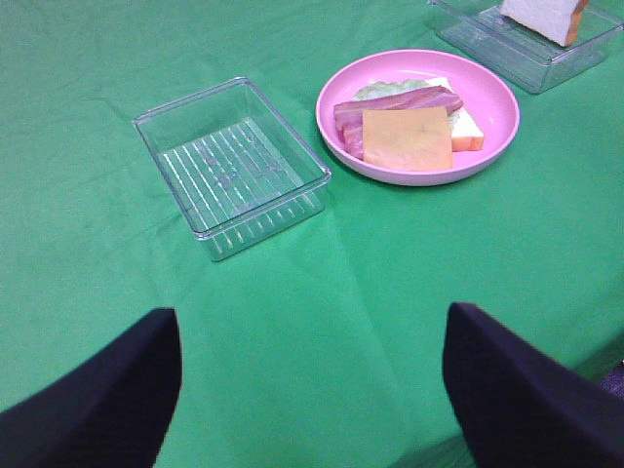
Which is nearer in depth, pixel x=15, y=306 or pixel x=35, y=449?
pixel x=35, y=449
Which is nearer in depth, pixel x=452, y=286 or pixel x=473, y=190?
pixel x=452, y=286
For this image, is pixel x=522, y=254 less than 20 cm away from the camera? Yes or no?
no
Estimate depth: pixel x=320, y=222. Roughly is fine.
46 cm
What distance separates pixel x=270, y=227 from the camera? Roughly is fine.
45 cm
